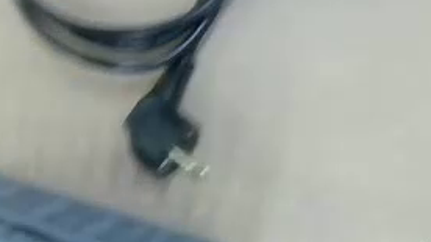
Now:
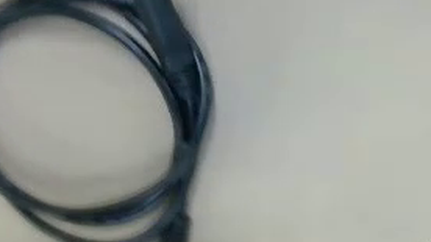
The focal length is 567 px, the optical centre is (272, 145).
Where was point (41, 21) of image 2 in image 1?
out of view
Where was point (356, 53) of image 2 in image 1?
out of view
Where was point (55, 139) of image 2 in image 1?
out of view
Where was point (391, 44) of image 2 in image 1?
out of view
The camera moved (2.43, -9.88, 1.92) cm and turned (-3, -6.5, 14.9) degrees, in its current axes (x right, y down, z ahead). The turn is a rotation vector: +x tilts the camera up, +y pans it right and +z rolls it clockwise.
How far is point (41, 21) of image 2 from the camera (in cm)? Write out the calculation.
Same point in image 1: out of view, so can't triangulate
Depth ≈ 30.6 cm
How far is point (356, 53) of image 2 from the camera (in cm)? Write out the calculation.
Same point in image 1: out of view, so can't triangulate
Depth ≈ 28.7 cm
